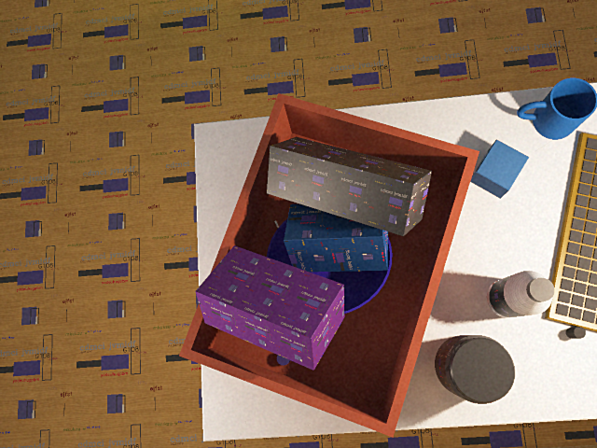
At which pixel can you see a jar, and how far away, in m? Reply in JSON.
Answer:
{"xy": [475, 368], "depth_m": 0.688}

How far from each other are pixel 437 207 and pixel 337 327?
27.6 centimetres

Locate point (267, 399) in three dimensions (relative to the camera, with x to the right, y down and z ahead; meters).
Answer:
(-0.048, 0.269, 0.814)

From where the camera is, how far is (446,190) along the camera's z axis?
2.795 feet

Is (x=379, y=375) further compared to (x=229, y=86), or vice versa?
(x=229, y=86)

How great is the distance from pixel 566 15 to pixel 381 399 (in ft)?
5.421

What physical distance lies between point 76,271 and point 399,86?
1.281m

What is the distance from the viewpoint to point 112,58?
1977mm

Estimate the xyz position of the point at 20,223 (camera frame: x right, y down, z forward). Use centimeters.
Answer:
(-97.7, -0.2, 187.3)

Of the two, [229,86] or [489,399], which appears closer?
[489,399]

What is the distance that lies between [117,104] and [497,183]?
1534 mm

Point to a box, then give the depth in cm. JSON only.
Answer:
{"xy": [349, 184], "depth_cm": 67.1}

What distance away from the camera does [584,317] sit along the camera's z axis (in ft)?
2.559

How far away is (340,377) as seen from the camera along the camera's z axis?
31.79 inches

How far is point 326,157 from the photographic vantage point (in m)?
0.691

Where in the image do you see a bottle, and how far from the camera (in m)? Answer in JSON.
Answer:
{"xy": [520, 295], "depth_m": 0.689}

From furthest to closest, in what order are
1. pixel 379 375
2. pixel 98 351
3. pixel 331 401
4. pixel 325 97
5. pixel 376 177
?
pixel 325 97
pixel 98 351
pixel 379 375
pixel 331 401
pixel 376 177

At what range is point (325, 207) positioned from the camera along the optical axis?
0.701 m

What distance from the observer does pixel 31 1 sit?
2.061 meters

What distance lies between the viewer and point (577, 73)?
5.906ft
